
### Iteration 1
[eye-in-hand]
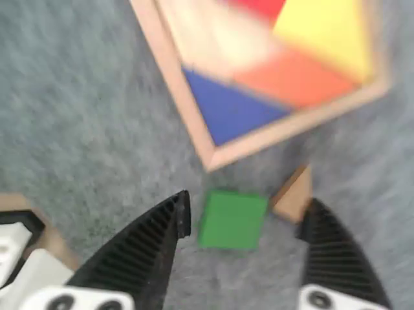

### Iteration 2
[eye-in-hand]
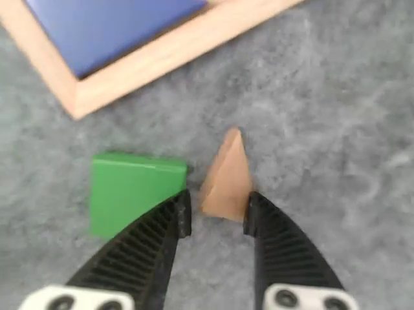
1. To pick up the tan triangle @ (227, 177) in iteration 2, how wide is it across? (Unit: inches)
0.8 inches
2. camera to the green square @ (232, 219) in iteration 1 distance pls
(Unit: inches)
7.0 inches from the camera.
